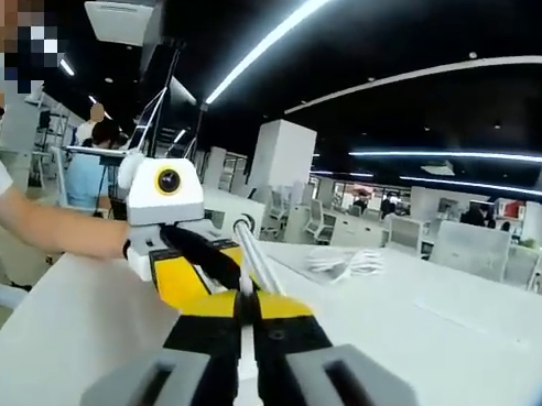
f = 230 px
Out of point (121, 234) and point (199, 77), the one further from the camera is point (199, 77).
As the crow flies, point (216, 92) to point (199, 77) is 0.5 m.
Point (152, 134) lies at roughly 0.8 m from the camera.
From where the picture was taken, point (372, 25) is about 1.8 m away.
